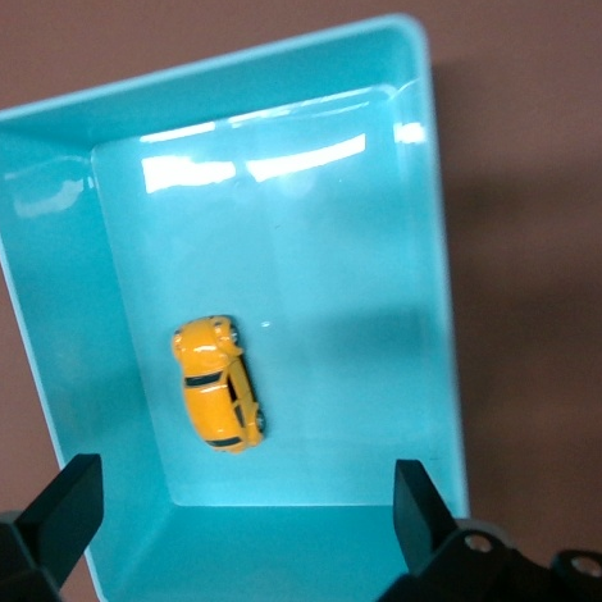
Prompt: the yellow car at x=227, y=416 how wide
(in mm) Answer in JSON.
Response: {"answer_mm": 47}

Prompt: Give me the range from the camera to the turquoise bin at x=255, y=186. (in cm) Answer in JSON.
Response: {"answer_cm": 34}

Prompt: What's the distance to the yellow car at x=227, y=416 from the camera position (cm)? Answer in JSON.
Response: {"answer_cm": 35}

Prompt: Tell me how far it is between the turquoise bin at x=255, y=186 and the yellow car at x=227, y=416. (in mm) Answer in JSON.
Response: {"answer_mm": 162}

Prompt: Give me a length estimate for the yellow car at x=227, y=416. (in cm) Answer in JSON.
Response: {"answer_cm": 10}

